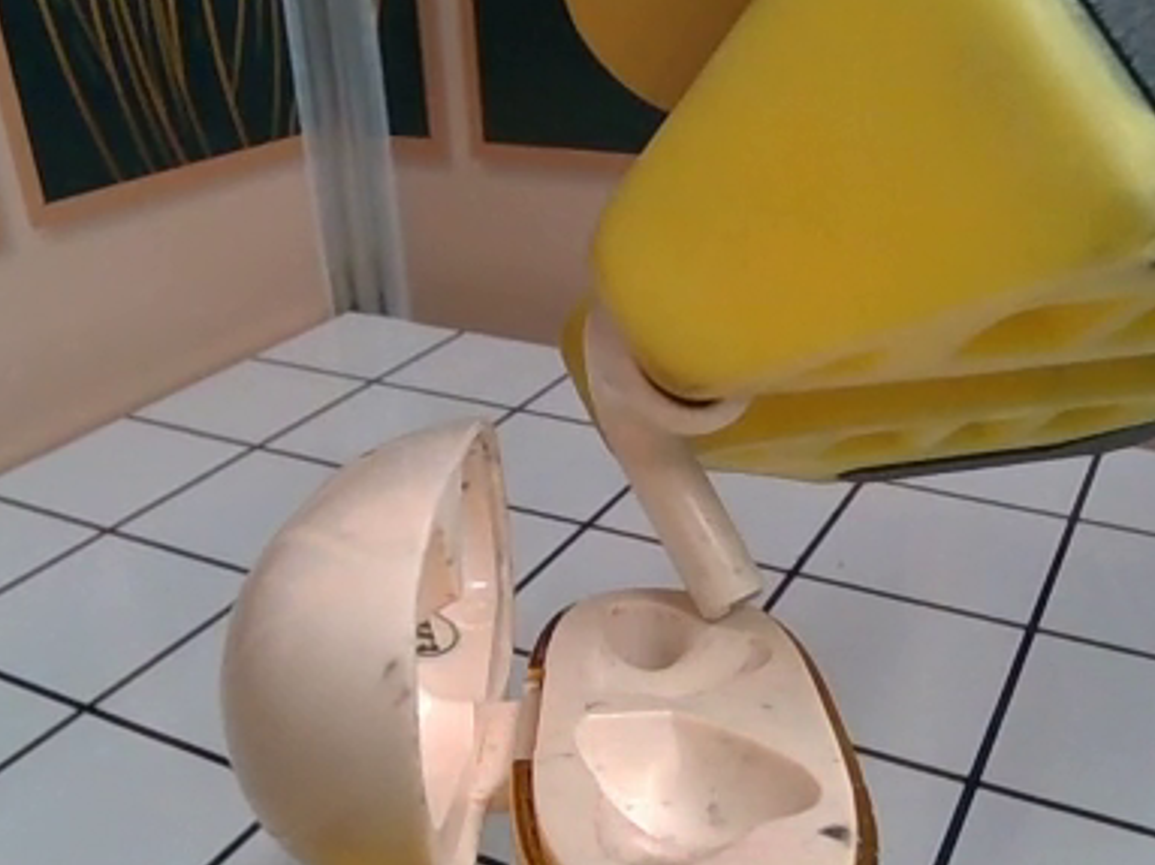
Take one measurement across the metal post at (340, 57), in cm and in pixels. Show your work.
Actual size ≈ 5.6 cm
Edge pixels: (293, 63), (377, 53)
Size in pixels = √((377 - 293)² + (63 - 53)²) = 85 px
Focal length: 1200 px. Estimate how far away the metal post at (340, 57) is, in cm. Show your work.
Distance from the camera = focal length × actual size / size in pixels = 1200 × 5.6 / 85 = 79.1 cm
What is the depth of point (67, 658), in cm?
46.2
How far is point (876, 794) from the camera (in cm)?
38.8
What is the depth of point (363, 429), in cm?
64.9
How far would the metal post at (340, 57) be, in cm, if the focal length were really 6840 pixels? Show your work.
Distance from the camera = focal length × actual size / size in pixels = 6840 × 5.6 / 85 = 450.6 cm
